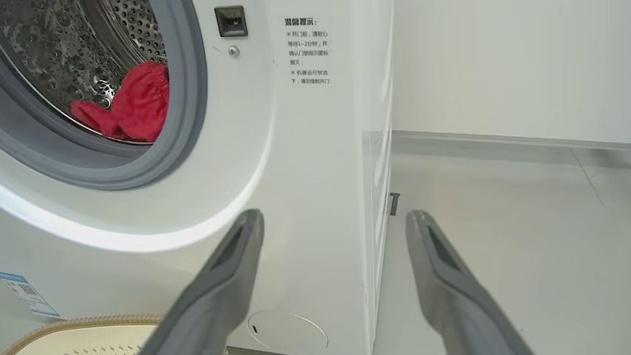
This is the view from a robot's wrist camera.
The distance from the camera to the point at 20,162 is 40.1 centimetres.
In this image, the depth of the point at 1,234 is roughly 46.4 centimetres.
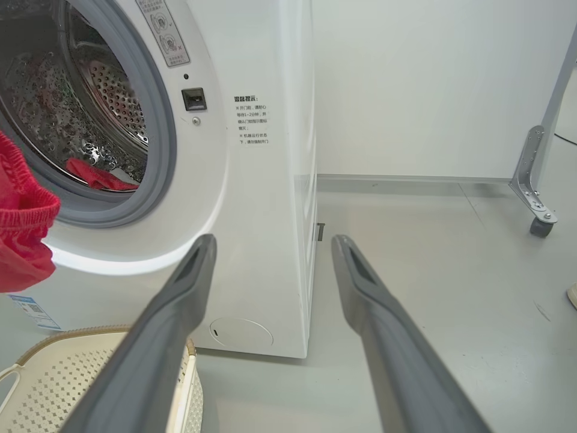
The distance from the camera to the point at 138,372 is 5.4 centimetres.
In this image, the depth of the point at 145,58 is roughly 25.3 centimetres.
